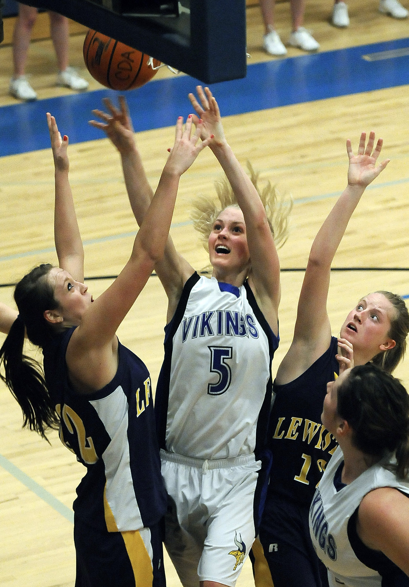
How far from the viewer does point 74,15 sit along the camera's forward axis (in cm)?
545

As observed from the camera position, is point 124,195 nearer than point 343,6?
Yes

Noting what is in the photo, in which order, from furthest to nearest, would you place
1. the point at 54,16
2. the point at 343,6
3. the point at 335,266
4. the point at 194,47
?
the point at 343,6, the point at 54,16, the point at 335,266, the point at 194,47

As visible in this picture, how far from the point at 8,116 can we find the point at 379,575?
1354 centimetres

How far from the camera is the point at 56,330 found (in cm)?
560

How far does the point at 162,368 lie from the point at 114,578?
3.03 ft

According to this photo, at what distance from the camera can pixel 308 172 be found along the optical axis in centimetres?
1511

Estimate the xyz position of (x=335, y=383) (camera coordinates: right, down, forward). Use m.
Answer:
(0.39, 0.27, 5.00)

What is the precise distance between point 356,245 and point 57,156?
6.61 metres

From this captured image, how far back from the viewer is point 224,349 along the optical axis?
583 centimetres

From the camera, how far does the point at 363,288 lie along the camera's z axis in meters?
11.6

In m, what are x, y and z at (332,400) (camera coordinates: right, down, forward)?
(0.37, 0.31, 4.95)

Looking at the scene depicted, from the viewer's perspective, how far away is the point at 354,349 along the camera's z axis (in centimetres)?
617

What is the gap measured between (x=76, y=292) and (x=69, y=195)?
913 millimetres

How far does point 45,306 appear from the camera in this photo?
5.57m

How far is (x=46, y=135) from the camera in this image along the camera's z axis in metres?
16.9

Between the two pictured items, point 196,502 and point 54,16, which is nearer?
point 196,502

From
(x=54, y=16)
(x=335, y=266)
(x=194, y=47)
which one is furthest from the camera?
(x=54, y=16)

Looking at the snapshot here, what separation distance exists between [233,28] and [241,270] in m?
2.09

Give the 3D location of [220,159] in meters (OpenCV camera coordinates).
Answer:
(0.06, -0.47, 5.91)

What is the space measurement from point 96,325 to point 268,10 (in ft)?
49.0

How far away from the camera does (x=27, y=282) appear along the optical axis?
224 inches

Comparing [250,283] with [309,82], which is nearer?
[250,283]
